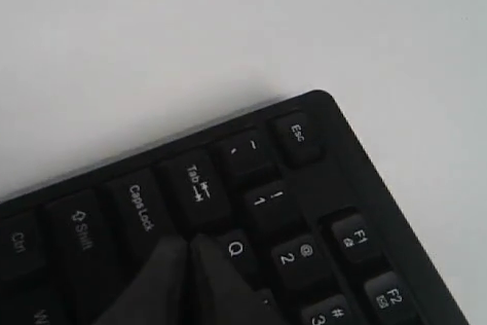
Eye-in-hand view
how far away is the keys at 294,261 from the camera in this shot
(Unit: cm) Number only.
15.1
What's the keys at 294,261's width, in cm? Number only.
1.4
